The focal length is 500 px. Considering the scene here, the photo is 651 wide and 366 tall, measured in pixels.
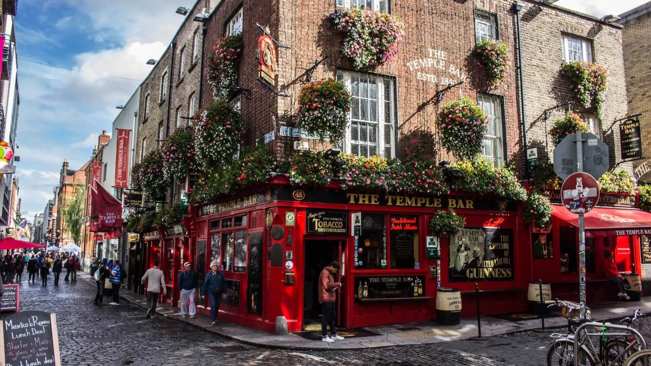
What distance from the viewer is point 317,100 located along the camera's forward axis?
38.1 feet

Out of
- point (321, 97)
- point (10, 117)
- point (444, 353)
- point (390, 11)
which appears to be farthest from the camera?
point (10, 117)

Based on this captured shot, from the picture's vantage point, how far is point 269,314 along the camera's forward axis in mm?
11812

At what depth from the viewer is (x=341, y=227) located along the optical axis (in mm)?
12539

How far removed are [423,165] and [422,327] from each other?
4169 mm

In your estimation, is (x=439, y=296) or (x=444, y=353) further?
(x=439, y=296)

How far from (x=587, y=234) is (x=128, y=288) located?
22.2 meters

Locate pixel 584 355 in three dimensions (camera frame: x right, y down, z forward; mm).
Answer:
(3277, 2180, 6332)

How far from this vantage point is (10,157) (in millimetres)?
12859

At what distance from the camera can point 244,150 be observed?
1355 centimetres

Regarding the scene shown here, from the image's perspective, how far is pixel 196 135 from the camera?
1415 cm

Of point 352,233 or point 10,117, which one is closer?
point 352,233

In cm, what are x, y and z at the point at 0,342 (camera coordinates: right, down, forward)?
(-384, 188, 592)

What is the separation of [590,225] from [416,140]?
5.52 metres

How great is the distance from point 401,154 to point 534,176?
4751mm

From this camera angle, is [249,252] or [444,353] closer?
[444,353]

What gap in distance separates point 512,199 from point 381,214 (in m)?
4.39

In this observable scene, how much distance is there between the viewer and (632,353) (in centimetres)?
608

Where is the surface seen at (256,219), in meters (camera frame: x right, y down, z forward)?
(-1.76, 0.92, 12.80)

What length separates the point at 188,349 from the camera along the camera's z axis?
32.3 ft

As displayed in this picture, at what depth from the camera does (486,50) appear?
15148 mm

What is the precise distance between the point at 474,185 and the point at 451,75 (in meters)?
3.44

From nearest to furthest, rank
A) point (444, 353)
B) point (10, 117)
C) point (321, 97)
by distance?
1. point (444, 353)
2. point (321, 97)
3. point (10, 117)
